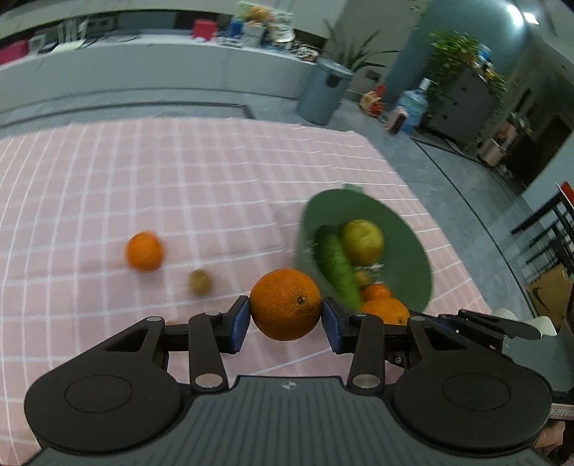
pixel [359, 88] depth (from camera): 214.2 centimeters
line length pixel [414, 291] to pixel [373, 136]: 181.0 centimeters
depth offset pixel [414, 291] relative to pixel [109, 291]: 8.4 centimeters
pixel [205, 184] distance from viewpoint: 39.1 centimeters
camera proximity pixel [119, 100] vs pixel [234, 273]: pixel [234, 273]
